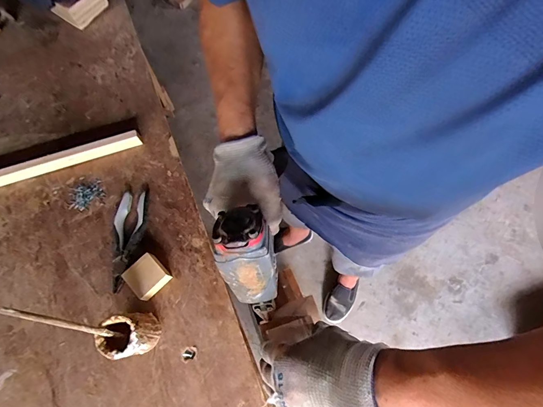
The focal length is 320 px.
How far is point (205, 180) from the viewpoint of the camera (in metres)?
1.421

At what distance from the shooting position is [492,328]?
3.825ft

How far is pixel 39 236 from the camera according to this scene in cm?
62.8

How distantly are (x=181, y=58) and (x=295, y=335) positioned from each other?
1.561 metres

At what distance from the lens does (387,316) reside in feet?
3.985

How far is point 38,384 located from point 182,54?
1480 millimetres

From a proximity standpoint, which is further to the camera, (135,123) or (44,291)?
(135,123)

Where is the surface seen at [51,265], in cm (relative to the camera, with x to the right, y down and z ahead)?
(-40.9, 11.6, 60.6)

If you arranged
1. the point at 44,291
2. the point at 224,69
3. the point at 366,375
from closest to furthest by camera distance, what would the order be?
the point at 366,375, the point at 224,69, the point at 44,291

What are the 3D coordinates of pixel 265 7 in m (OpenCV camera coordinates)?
(-0.005, -0.164, 0.266)

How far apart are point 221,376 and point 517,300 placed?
122.7 centimetres

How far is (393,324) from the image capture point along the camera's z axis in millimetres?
1205

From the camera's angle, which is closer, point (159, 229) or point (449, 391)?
point (449, 391)

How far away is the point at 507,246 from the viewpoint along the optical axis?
128.5cm

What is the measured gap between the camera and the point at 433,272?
4.156ft

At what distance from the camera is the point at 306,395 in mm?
297

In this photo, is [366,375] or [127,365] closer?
[366,375]

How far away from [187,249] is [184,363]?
19.6cm

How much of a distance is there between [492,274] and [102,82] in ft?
4.830

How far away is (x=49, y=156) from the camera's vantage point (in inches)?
25.33

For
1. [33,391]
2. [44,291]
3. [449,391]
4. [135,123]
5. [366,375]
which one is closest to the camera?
[449,391]

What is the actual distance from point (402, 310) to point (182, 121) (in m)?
1.225

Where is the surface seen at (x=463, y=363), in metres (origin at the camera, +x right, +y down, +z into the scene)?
(0.143, 0.119, 0.233)
